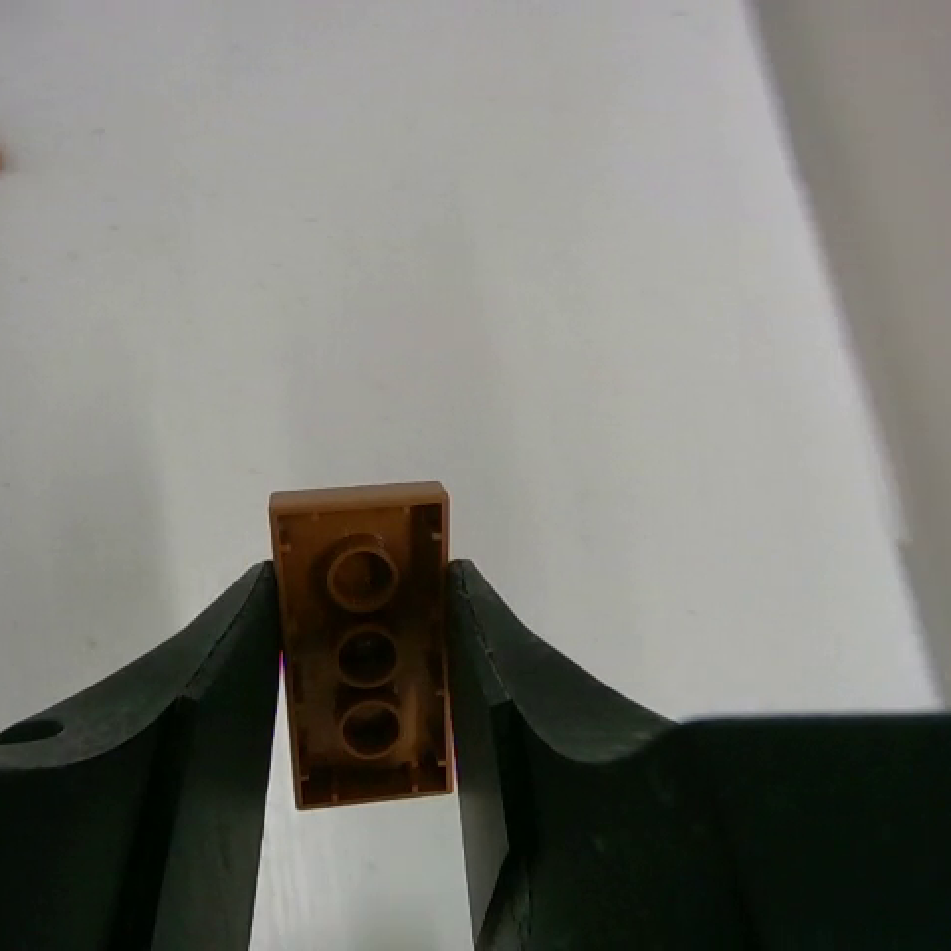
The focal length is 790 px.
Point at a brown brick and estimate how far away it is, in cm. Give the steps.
Pixel: (363, 644)
Opposite edges: (357, 489), (383, 799)
Size in pixels = sqrt((383 - 357)^2 + (799 - 489)^2) = 311 px
Actual size ≈ 5.9 cm
Depth = focal length * actual size / size in pixels = 790 * 5.9 / 311 = 15.0 cm
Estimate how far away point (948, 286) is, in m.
0.447
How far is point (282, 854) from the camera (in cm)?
28.7
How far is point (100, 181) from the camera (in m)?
0.315
